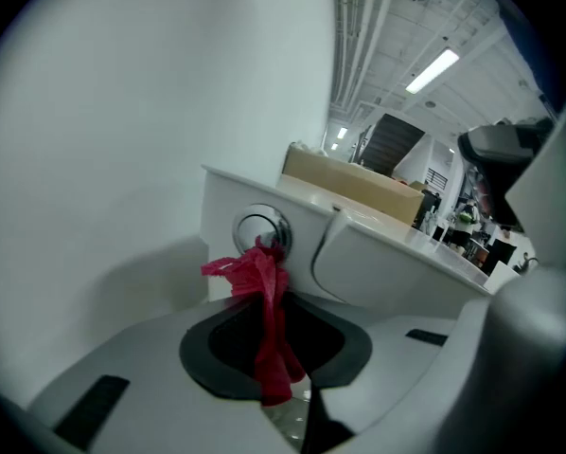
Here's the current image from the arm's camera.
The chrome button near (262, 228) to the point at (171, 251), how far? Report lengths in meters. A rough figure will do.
About 0.20 m, straight-line.

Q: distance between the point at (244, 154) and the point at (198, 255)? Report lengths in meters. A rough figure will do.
Just about 0.27 m.

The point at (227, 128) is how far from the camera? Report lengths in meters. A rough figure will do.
About 0.23 m from the camera.

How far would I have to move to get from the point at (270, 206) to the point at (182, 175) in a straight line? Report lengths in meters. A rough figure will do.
The distance is about 0.17 m.

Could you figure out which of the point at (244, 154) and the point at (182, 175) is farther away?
The point at (244, 154), it's more distant.

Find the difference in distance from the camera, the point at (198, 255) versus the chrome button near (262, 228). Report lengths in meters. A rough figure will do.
The point at (198, 255) sits 0.17 m further back.

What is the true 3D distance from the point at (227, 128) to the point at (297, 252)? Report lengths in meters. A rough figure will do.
Roughly 0.27 m.

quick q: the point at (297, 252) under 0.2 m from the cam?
yes

